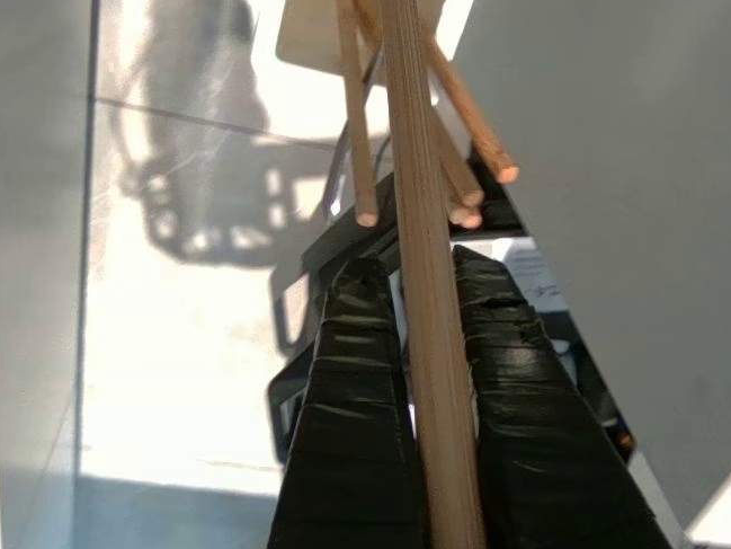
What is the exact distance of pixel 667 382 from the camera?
0.183m

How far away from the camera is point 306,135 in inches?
36.10

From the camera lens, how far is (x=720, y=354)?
6.67 inches

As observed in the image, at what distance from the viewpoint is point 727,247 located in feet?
0.578

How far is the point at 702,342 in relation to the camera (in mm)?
176

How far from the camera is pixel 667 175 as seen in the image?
205mm

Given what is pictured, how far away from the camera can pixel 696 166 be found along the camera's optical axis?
0.637 feet

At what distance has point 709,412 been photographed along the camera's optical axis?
168mm

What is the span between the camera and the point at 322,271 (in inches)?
37.88

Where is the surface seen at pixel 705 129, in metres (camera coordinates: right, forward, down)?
(0.088, 0.193, -0.038)
